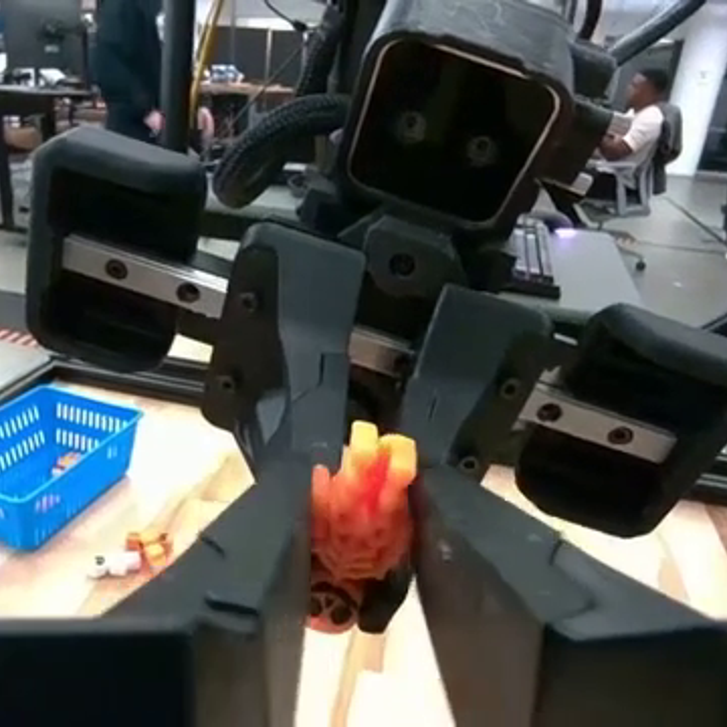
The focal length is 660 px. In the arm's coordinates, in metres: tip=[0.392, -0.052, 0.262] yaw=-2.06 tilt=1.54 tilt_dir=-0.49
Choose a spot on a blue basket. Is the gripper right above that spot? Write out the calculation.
Blue basket: pixel (23, 503)
Spot straight below the gripper: (361, 483)
Gap right in the image ≈ -0.182 m
Gap up in the image ≈ 0.288 m, after correcting for the viewing angle (in raw pixels, the point is below the landing spot)
Image right, in the arm's axes = (cos(yaw), sin(yaw)) = (cos(-2.06), sin(-2.06)) = (-0.470, -0.883)
Image up, in the arm's axes = (-sin(yaw), cos(yaw)) = (0.883, -0.470)
Move = gap right × image right + gap up × image up = -0.182 × (-0.470, -0.883) + 0.288 × (0.883, -0.470) = (0.340, 0.025) m
Goal = tip + move = (0.392, -0.052) + (0.340, 0.025) = (0.732, -0.027) m
Length of the move = √(0.340² + 0.025²) = 0.341 m
Lined up (within 0.02 m)? 0.341 ≥ 0.02, so no
